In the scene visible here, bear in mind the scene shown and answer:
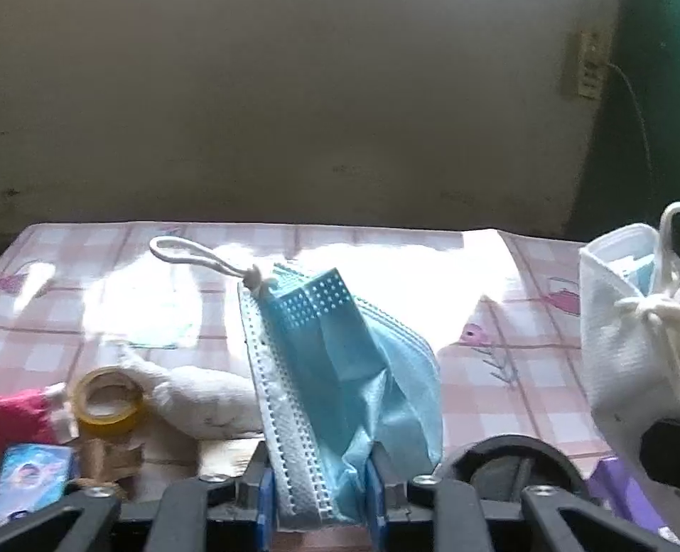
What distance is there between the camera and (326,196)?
1.239 meters

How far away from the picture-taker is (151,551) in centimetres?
7.1

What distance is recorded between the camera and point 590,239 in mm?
1240

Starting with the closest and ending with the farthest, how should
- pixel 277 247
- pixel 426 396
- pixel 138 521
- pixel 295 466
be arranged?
1. pixel 138 521
2. pixel 295 466
3. pixel 426 396
4. pixel 277 247

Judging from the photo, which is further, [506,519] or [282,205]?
[282,205]

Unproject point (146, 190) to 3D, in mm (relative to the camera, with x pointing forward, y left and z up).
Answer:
(1180, 449, 207)

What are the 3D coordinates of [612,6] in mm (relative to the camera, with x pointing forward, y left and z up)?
(1014, -632, 648)

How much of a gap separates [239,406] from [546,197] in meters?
1.154

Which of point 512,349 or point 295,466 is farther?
point 512,349

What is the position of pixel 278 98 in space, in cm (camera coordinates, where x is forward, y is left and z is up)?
(110.3, 12.9, 38.5)

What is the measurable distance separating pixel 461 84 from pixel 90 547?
1.185 metres

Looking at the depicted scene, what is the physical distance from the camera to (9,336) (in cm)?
41.6

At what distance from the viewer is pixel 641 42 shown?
961 millimetres

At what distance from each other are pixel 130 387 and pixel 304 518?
28.7 centimetres

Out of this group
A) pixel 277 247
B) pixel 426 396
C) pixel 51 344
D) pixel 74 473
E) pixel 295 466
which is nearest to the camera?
pixel 295 466

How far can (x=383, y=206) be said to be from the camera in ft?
4.162

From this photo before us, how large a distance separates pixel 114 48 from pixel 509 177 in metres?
0.952

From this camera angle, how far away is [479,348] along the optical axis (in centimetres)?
46.5

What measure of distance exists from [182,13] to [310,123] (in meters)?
0.373

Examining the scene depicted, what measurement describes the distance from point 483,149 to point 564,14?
0.387 metres

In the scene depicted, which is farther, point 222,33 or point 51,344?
point 222,33

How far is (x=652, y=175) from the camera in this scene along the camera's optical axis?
38.32 inches

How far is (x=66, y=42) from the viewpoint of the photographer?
965 millimetres
